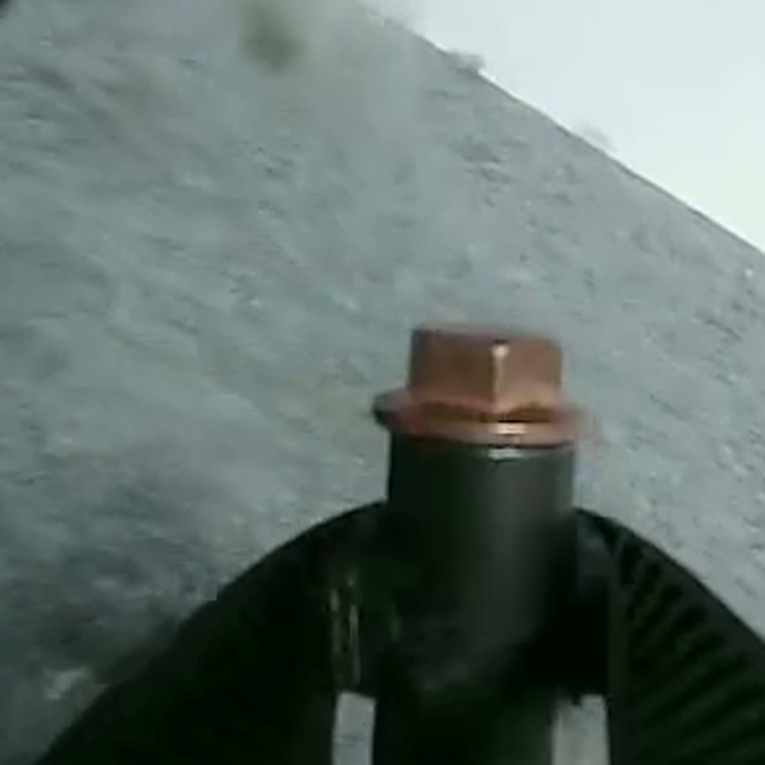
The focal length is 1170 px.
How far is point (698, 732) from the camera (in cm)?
9.3
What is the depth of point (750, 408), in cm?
37.6
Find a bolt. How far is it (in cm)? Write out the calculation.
Pixel: (484, 387)
Edge pixels: (474, 442), (484, 330)
Apparent size = sqrt((484 - 474)**2 + (442 - 330)**2) = 112 px
Real size ~ 1.1 cm
Depth = focal length * real size / apparent size = 1170 * 1.1 / 112 = 11.5 cm
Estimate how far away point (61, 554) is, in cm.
23.0
